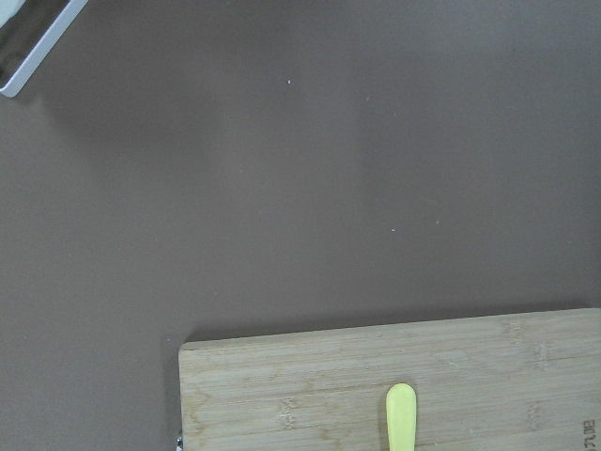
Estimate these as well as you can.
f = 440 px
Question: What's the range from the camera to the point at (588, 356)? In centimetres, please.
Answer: Approximately 33.8 cm.

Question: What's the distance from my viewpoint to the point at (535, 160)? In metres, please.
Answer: Approximately 0.349 m.

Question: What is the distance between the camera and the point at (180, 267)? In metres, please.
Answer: Approximately 0.307 m.

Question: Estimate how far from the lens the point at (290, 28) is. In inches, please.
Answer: Approximately 12.5 in.

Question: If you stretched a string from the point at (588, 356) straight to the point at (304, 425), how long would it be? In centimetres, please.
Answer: Approximately 22.6 cm.

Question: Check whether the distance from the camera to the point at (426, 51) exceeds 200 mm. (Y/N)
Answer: Y.

